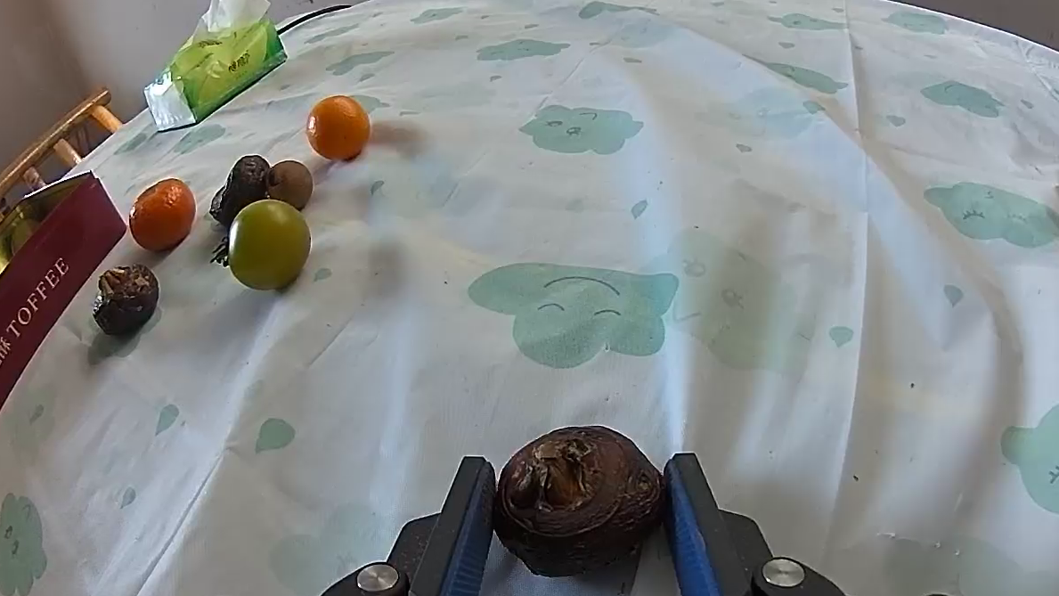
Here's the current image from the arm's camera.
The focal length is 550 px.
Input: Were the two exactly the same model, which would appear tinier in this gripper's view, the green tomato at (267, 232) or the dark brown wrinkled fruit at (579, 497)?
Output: The green tomato
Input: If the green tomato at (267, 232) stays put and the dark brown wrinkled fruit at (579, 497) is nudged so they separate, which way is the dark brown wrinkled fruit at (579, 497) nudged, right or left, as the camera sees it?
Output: Right
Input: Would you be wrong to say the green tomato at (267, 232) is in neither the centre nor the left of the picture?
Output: Yes
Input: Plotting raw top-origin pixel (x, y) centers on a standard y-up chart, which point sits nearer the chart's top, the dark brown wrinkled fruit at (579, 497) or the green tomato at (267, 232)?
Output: The dark brown wrinkled fruit
